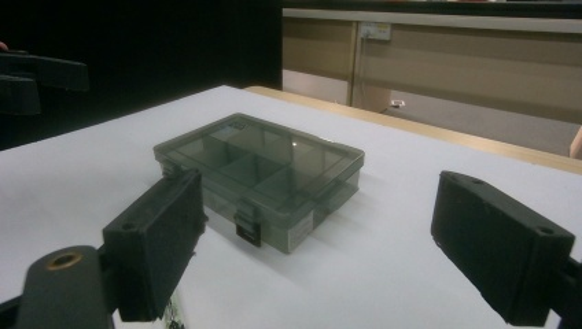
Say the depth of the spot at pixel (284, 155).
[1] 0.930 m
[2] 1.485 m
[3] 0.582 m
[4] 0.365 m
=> 4
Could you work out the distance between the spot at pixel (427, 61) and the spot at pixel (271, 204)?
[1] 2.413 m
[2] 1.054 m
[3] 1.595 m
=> 3
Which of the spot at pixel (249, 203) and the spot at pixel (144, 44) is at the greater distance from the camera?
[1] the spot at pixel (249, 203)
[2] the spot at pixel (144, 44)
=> 2
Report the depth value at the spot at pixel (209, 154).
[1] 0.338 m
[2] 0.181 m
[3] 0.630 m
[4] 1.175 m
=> 1
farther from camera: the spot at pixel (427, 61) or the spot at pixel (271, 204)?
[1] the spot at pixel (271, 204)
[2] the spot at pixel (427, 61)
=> 2
